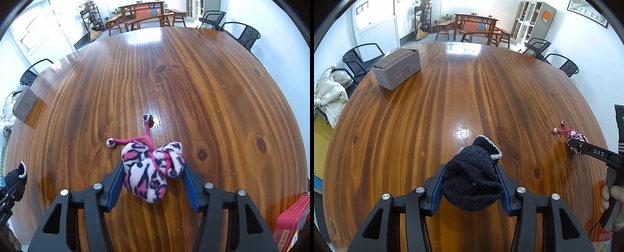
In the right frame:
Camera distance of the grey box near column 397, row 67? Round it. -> approx. 19 centimeters
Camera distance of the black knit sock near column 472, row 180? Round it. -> approx. 8 centimeters
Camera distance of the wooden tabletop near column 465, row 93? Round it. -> approx. 23 centimeters
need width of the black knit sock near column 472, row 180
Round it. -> approx. 4 centimeters
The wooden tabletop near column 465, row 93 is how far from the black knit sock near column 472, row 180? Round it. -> approx. 19 centimeters
